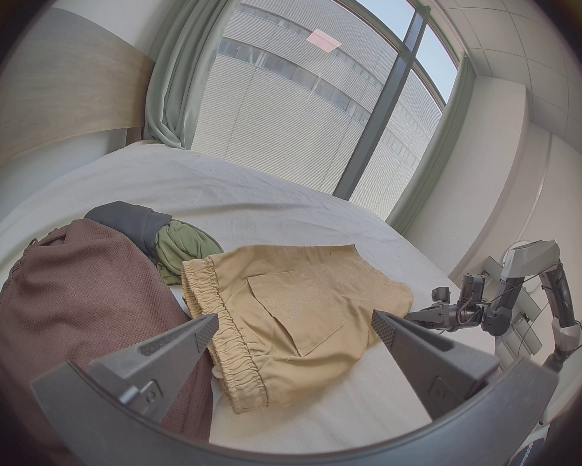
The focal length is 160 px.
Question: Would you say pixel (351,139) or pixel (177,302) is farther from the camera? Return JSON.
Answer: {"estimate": "pixel (351,139)"}

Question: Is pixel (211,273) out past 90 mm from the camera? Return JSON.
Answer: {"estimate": true}

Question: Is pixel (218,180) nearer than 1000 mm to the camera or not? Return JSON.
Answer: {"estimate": true}

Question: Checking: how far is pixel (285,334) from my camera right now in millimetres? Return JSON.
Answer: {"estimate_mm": 160}

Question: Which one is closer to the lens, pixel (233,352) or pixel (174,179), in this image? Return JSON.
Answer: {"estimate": "pixel (233,352)"}

